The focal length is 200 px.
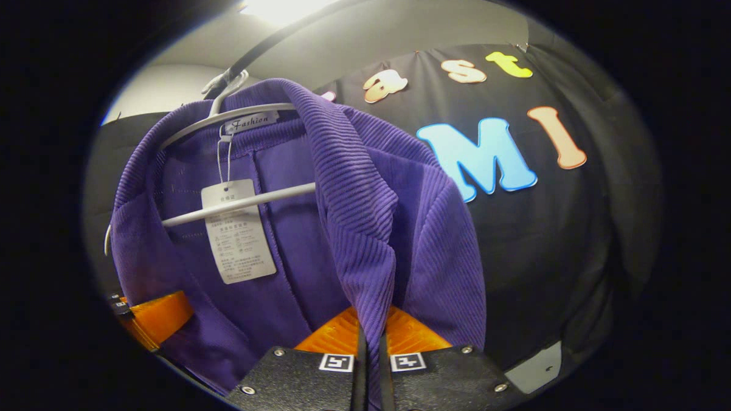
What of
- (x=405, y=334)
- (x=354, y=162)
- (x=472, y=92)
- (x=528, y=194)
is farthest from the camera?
(x=472, y=92)

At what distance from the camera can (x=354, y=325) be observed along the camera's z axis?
96 millimetres

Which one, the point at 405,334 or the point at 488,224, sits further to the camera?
the point at 488,224

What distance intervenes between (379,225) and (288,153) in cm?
10.4

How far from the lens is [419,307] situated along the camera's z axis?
0.117 metres

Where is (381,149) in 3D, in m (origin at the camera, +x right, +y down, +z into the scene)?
(0.012, -0.049, 0.146)

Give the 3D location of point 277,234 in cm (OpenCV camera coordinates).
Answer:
(-7.3, 2.6, 14.7)

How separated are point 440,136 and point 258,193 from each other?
60.6 cm

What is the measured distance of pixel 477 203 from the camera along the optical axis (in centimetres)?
49.5

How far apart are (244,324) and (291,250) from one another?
10.1 centimetres

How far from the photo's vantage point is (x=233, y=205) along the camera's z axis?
12.7 cm

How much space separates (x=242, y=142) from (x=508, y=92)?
87.2 centimetres

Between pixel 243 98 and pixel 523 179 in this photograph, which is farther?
pixel 523 179

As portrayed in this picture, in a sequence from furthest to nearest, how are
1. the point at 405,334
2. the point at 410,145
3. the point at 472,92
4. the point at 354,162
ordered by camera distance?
the point at 472,92, the point at 410,145, the point at 354,162, the point at 405,334

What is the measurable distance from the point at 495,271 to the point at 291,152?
0.577 metres

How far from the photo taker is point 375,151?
14.5 centimetres

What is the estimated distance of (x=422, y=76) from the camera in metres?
0.695

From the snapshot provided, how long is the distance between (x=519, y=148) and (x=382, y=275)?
2.104ft

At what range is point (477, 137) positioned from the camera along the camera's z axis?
52.7 centimetres

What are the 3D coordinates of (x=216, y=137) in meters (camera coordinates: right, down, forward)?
(-0.139, -0.073, 0.130)

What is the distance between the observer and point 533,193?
0.414 meters

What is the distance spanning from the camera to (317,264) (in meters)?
0.147
